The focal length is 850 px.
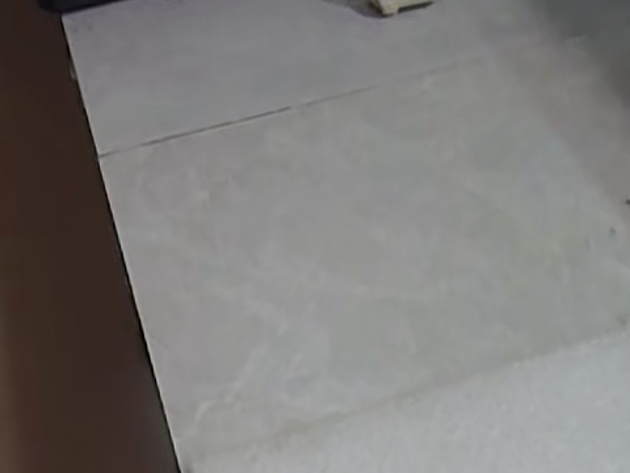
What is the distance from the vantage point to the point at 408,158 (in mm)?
395

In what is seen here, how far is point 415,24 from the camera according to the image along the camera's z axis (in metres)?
0.457

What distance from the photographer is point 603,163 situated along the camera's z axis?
0.385m

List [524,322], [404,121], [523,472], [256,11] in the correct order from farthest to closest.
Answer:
[256,11], [404,121], [524,322], [523,472]

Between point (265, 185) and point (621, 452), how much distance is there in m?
0.187

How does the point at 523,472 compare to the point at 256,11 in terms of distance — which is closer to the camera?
the point at 523,472

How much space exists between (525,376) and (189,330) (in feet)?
0.424

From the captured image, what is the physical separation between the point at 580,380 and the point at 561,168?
0.372ft

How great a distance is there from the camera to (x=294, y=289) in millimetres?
346

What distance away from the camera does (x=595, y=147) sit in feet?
1.286

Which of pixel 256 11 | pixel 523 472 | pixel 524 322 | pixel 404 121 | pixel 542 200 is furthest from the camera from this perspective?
pixel 256 11

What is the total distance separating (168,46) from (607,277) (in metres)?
0.256

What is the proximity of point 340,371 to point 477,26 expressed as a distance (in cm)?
23.0

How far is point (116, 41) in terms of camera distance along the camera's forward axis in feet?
1.516

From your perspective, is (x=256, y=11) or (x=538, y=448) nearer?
(x=538, y=448)

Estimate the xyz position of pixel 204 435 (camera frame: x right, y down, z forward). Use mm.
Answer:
(-39, 70, 301)

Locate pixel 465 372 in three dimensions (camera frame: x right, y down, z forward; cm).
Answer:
(5.6, 5.0, 31.3)

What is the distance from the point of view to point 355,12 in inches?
18.47

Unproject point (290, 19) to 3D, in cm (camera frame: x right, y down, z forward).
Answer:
(-1.3, -11.9, 46.7)

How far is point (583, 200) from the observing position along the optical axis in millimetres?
371

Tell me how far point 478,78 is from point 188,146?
0.491ft

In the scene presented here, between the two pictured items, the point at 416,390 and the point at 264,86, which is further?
the point at 264,86

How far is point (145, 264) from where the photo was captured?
0.356m
